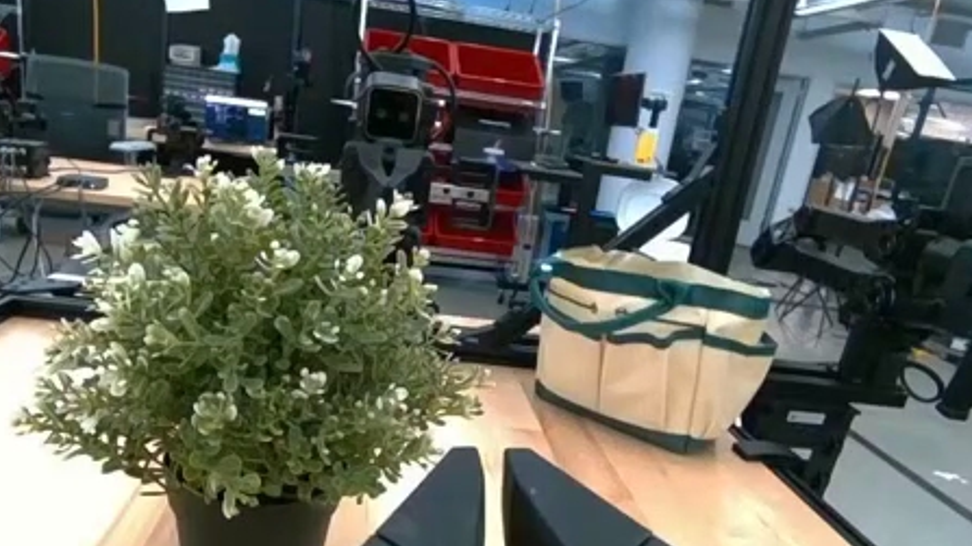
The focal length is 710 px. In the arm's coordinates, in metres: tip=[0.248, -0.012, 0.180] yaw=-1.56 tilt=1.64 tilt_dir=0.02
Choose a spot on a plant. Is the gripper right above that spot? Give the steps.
Plant: pixel (255, 381)
Spot straight below the gripper: below the picture
Offset right in the picture ≈ -0.068 m
Offset up in the picture ≈ 0.141 m
Picture right, in the arm's axes = (cos(yaw), sin(yaw)) = (cos(-1.56), sin(-1.56)) = (0.011, -1.000)
Picture up, in the arm's axes = (-sin(yaw), cos(yaw)) = (1.000, 0.011)
Move = offset right · picture right + offset up · picture up = -0.068 · (0.011, -1.000) + 0.141 · (1.000, 0.011) = (0.140, 0.070) m
New position = tip + move = (0.248, -0.012) + (0.140, 0.070) = (0.388, 0.058) m
Length of the move = √(0.140² + 0.070²) = 0.157 m
Lined up (within 0.02 m)? 0.157 ≥ 0.02, so no
